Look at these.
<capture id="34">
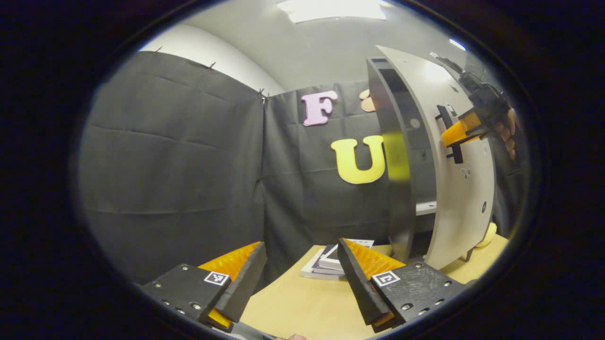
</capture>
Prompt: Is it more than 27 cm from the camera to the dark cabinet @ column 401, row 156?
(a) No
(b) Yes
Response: b

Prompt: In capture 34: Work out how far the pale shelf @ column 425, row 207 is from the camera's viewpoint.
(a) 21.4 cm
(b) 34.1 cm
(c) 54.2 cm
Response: b

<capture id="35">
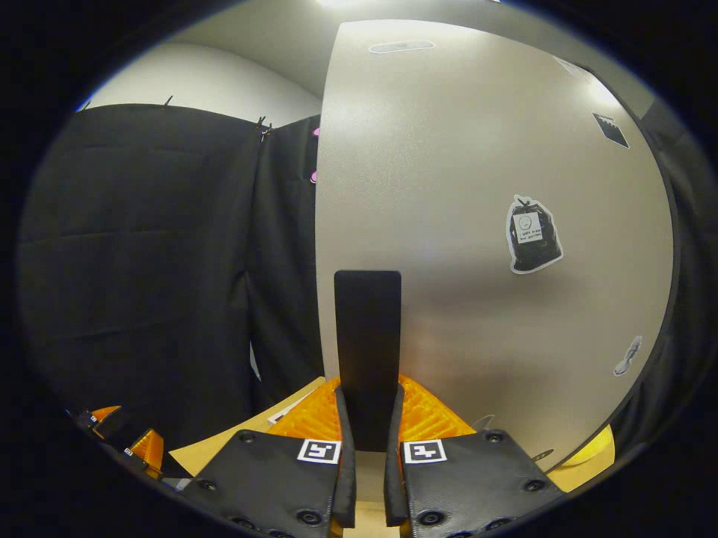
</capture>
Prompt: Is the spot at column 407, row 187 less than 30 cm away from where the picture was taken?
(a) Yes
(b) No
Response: a

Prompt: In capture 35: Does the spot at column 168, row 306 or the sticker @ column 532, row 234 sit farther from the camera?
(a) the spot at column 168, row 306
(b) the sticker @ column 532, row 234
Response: a

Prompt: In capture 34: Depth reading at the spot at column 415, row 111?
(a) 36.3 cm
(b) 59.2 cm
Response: b

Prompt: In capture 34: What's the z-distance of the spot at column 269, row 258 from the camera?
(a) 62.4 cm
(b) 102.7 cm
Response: b

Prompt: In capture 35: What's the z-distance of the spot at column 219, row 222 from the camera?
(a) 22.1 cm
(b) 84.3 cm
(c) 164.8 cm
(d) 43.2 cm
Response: b

